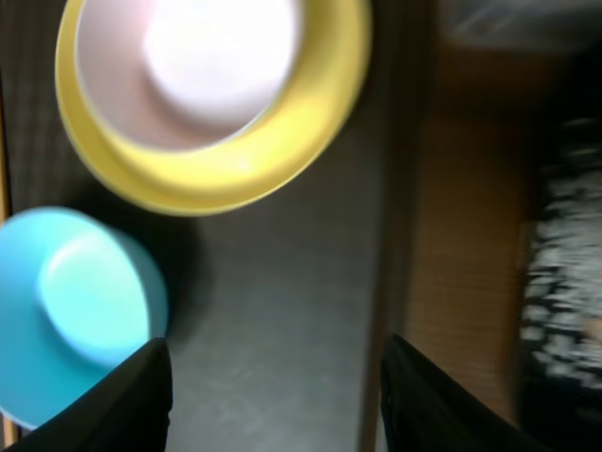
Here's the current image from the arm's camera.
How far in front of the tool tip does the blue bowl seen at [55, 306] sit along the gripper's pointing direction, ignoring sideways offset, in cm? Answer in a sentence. For the fingertips to be even with the blue bowl seen at [55, 306], the arm must advance 15.1 centimetres.
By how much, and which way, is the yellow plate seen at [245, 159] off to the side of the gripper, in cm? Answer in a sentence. Measured left/right from the fingertips, the yellow plate seen at [245, 159] sits 1.4 centimetres left.
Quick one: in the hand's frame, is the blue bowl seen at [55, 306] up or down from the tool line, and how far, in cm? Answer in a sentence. The up/down move of the end effector in its own frame that lines it up with the blue bowl seen at [55, 306] is 9.3 centimetres down.
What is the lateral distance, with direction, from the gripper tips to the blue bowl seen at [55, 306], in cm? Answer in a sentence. The left/right displacement of the blue bowl seen at [55, 306] relative to the tool tip is 14.1 centimetres left.
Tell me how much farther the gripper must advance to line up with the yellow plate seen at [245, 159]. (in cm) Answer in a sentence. Looking down the gripper's axis, the fingertips are behind the yellow plate seen at [245, 159] by 16.4 centimetres.
